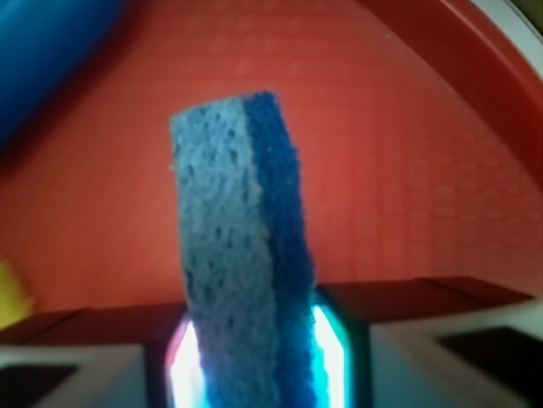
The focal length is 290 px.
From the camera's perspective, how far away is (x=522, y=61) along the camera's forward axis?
7.1cm

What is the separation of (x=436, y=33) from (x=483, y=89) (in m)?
0.02

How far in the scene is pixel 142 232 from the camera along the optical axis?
0.238ft

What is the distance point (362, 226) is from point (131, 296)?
0.06 m

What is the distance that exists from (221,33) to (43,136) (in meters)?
0.06

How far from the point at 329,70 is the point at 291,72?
11 millimetres

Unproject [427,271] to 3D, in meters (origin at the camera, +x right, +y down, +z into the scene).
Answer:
(0.043, 0.018, 0.079)

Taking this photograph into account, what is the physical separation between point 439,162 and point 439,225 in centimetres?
1.7

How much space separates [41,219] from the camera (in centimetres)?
7.0

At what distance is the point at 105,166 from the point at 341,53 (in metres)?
0.07

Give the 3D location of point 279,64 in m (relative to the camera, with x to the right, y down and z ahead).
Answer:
(0.002, -0.039, 0.080)

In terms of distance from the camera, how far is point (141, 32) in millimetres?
78

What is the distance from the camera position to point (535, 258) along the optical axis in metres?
0.08

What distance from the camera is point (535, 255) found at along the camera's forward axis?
8.1cm

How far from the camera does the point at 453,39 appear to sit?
0.250 ft

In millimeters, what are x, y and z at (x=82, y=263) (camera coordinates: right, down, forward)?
(-50, 16, 71)

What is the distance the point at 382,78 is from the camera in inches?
3.24

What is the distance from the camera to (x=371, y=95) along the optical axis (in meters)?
0.08
